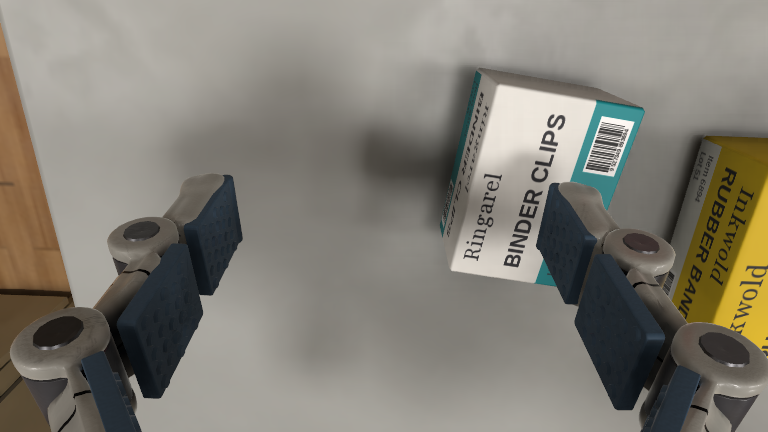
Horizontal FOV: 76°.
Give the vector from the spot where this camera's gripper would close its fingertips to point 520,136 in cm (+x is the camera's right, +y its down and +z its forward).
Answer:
(4.3, -2.9, 2.1)

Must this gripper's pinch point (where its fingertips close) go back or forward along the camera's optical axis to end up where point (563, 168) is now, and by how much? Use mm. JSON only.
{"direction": "forward", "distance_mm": 26}

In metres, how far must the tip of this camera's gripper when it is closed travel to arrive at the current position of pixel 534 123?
0.06

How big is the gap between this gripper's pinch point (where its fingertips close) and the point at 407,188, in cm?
7.4

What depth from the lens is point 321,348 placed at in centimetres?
24.7

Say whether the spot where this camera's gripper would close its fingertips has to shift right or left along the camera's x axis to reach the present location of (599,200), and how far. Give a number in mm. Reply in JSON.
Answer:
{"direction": "right", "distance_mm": 56}

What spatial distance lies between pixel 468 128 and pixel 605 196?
55mm

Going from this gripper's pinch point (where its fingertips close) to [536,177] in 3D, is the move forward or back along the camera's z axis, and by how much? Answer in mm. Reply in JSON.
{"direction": "forward", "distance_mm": 27}

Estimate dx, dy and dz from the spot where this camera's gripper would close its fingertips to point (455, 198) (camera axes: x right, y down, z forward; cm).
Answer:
(2.6, -0.9, 5.2)

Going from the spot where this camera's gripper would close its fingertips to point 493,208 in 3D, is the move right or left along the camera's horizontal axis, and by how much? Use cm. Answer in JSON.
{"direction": "right", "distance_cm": 3.7}

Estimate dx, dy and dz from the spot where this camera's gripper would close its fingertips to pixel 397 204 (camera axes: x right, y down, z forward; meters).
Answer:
(0.004, -0.007, 0.075)

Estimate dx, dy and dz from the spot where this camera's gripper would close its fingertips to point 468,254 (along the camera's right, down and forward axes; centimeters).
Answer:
(2.9, 1.2, 4.0)

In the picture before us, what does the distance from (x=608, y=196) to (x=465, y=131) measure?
0.189 feet

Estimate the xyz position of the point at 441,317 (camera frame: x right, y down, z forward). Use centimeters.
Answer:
(2.8, 5.0, 23.9)

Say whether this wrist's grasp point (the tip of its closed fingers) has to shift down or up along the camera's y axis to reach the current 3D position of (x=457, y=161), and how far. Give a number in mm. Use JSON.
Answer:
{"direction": "up", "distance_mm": 25}

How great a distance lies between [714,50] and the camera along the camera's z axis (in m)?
0.19

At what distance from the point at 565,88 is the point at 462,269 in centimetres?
7.4

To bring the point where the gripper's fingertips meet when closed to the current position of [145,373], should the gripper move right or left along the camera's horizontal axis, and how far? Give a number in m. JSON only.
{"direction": "left", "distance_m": 0.049}

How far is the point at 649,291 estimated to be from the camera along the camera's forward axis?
10.0cm

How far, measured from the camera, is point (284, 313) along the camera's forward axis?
23.9cm
